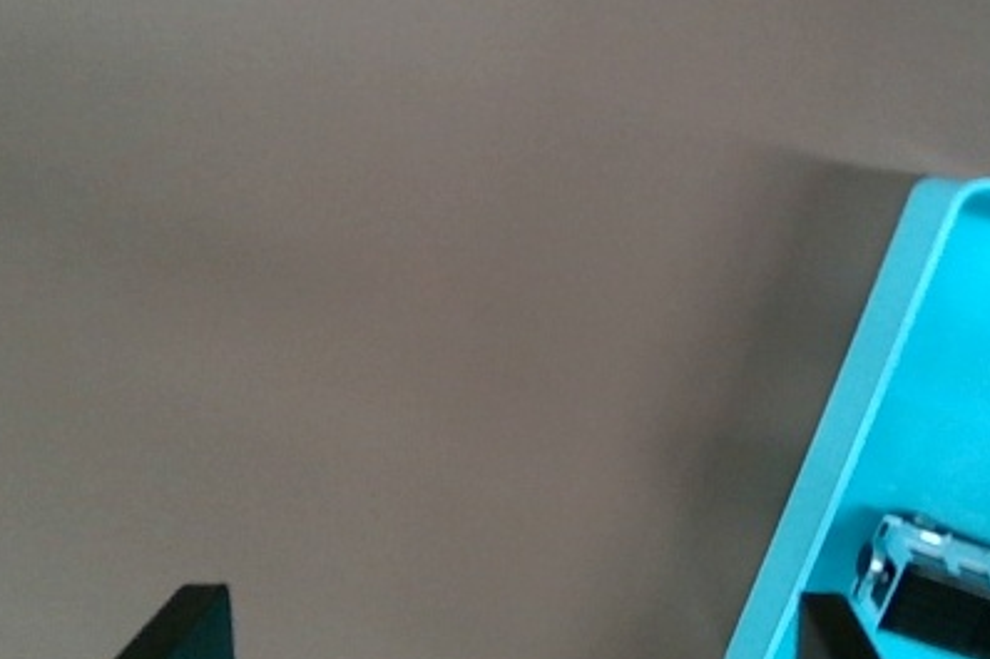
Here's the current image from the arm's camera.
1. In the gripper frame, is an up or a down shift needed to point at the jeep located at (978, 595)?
Down
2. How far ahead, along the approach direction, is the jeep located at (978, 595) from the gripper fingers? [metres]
About 0.285m
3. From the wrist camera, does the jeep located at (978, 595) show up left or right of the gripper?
Right
